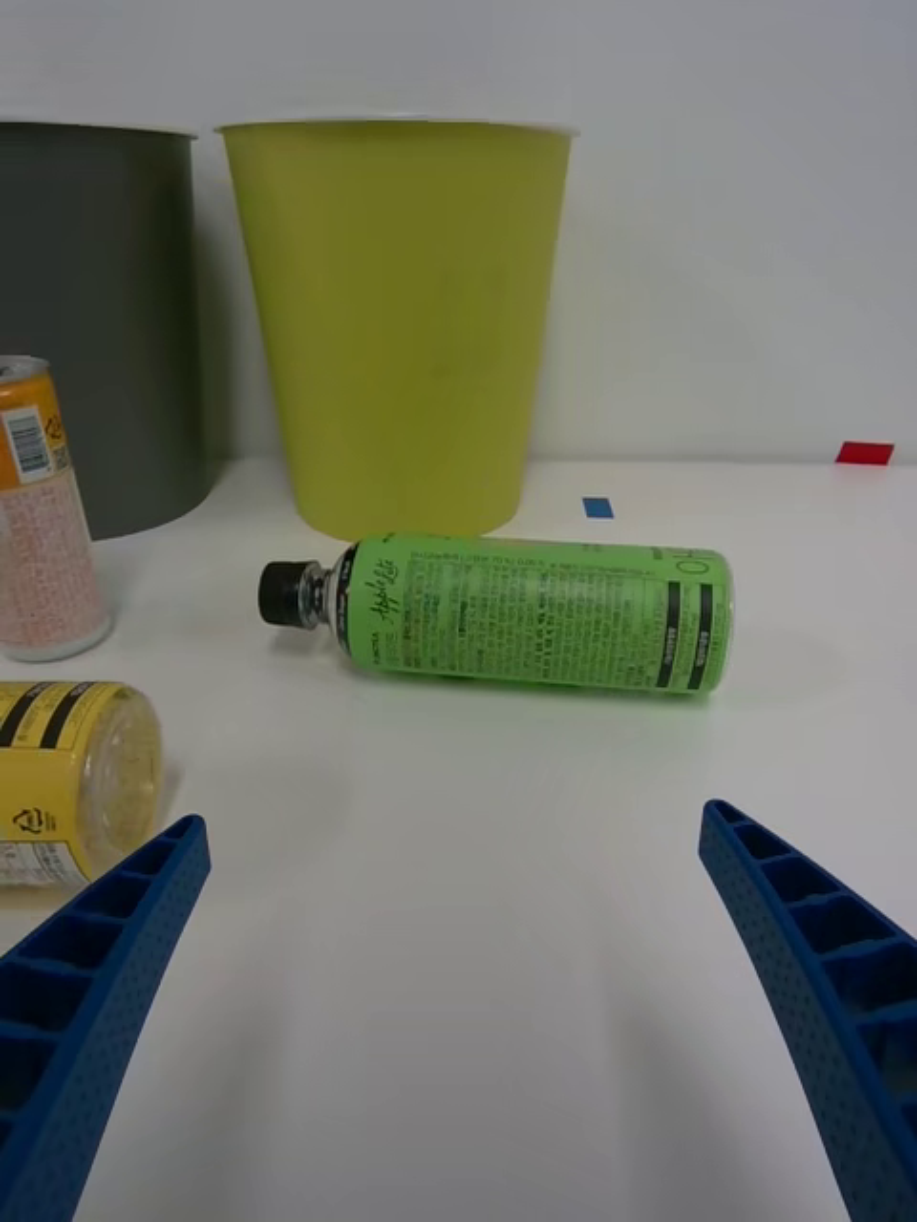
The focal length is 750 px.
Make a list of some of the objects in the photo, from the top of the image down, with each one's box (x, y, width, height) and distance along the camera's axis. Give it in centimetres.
- yellow trash bin: [222, 118, 349, 420], 38.0 cm
- dark gray trash bin: [0, 122, 208, 416], 40.3 cm
- orange can: [0, 355, 111, 306], 34.5 cm
- green bottle: [260, 535, 474, 158], 30.9 cm
- yellow bottle: [0, 682, 162, 204], 21.4 cm

